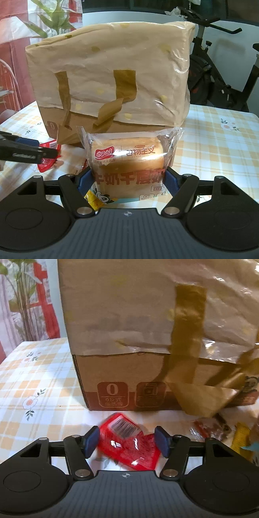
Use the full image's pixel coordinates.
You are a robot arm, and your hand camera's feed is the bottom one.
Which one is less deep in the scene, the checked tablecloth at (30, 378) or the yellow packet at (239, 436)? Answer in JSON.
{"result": "yellow packet"}
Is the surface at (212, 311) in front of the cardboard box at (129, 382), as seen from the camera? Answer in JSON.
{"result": true}
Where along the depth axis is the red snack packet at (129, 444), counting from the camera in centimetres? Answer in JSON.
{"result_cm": 15.3}
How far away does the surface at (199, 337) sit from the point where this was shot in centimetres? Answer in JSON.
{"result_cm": 12.2}
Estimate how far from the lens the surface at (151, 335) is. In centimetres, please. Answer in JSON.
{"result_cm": 12.6}
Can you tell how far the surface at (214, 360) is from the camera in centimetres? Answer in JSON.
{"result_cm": 13.5}
